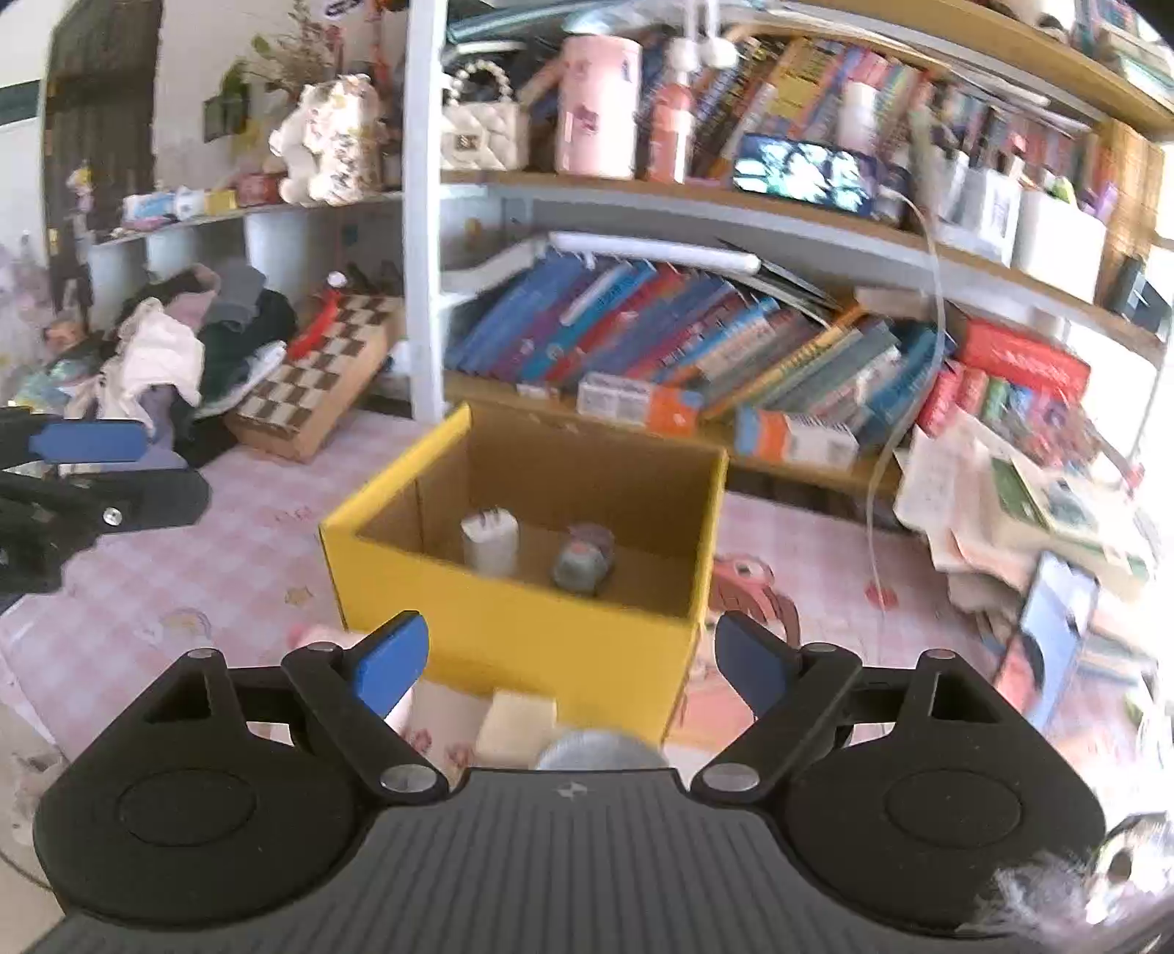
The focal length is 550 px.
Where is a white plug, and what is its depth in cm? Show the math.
Location: (490, 542)
Edge pixels: (464, 547), (518, 540)
Span in the image = √((518 - 464)² + (547 - 540)²) = 54 px
Real span ≈ 4.6 cm
Depth = focal length × real span / span in the image = 550 × 4.6 / 54 = 46.9 cm
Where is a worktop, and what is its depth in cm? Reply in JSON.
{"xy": [221, 558], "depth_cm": 45.4}
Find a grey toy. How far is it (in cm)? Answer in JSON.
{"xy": [585, 562], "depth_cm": 43.5}
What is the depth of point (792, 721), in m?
0.066
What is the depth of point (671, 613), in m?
0.436
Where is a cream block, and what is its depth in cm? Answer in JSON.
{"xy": [518, 723], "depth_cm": 31.1}
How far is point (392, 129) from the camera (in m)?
0.618
